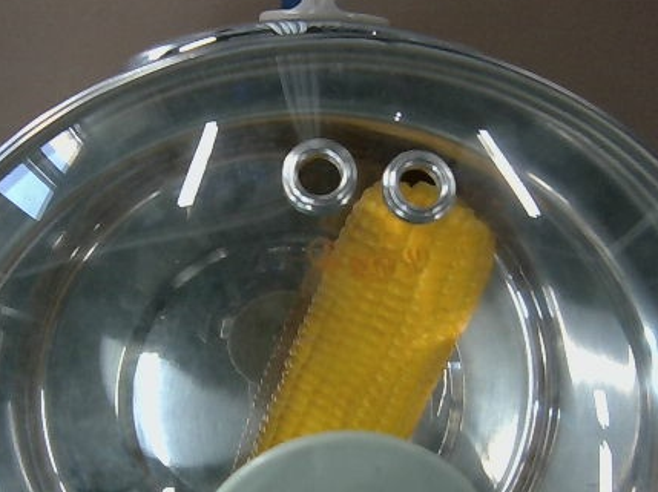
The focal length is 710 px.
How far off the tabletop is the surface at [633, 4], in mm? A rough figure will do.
0

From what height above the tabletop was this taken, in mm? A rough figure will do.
309

